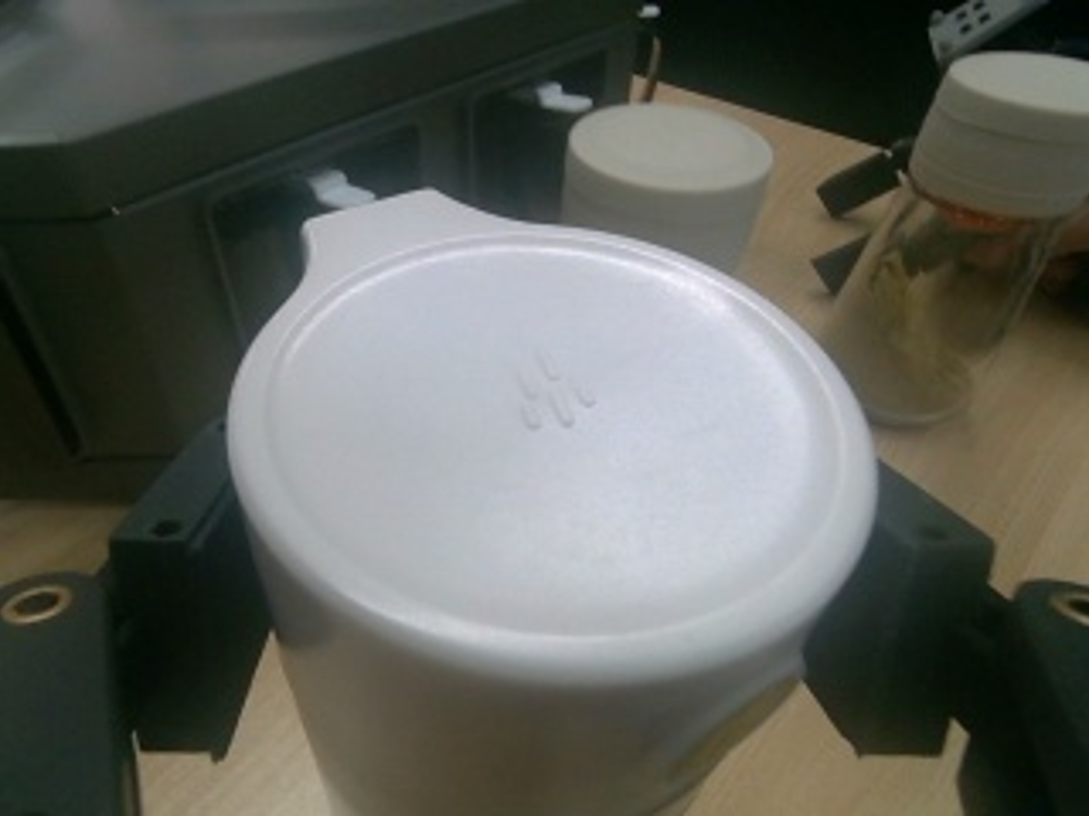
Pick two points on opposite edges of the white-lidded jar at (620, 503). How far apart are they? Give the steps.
Actual size: about 5.8 cm
Edges: (243, 503), (872, 503)
Size in pixels = 872 - 243 = 629 px
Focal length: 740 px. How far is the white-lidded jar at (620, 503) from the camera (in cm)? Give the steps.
Depth = focal length * actual size / size in pixels = 740 * 5.8 / 629 = 6.8 cm
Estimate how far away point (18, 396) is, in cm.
22.4
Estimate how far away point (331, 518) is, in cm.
6.5
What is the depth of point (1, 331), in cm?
20.7
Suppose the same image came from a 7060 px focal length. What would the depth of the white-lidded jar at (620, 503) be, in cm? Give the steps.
Depth = focal length * actual size / size in pixels = 7060 * 5.8 / 629 = 65.1 cm
